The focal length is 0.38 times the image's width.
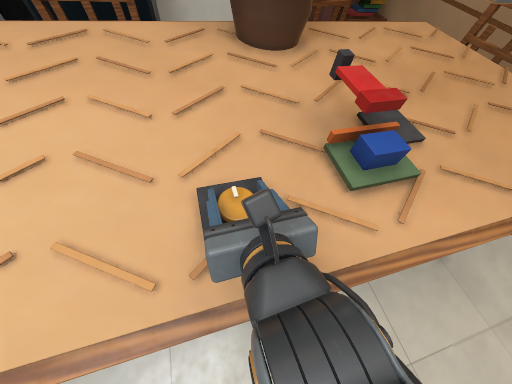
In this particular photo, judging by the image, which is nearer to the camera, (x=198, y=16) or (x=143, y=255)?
(x=143, y=255)

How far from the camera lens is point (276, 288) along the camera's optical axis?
0.165m

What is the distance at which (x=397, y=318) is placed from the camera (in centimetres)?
101.2

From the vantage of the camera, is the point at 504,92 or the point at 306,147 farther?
the point at 504,92

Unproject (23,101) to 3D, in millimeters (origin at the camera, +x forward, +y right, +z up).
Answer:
(502, -565, 220)

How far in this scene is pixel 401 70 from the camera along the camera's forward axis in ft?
2.545

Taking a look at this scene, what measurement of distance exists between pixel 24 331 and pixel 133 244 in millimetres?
155

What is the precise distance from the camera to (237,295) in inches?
12.39

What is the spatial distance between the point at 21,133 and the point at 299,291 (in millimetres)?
646

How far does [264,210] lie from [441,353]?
4.494ft

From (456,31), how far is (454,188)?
6.989 ft

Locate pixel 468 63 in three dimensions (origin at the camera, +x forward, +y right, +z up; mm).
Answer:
(867, 892, 539)

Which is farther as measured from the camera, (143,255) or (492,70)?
(492,70)

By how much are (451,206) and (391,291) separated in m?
0.849

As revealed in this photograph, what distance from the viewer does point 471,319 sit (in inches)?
40.94

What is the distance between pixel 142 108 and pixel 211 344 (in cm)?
94.9

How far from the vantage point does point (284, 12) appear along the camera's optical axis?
66.5 centimetres

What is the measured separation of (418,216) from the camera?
0.423 metres

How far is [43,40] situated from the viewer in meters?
0.649

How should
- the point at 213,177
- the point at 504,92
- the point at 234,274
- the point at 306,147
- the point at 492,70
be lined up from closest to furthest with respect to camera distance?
the point at 234,274 → the point at 213,177 → the point at 306,147 → the point at 504,92 → the point at 492,70

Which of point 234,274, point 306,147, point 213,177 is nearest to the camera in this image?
point 234,274

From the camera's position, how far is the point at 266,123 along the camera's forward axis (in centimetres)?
53.9

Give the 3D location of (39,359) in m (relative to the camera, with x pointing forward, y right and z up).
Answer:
(0.256, -0.269, -0.208)
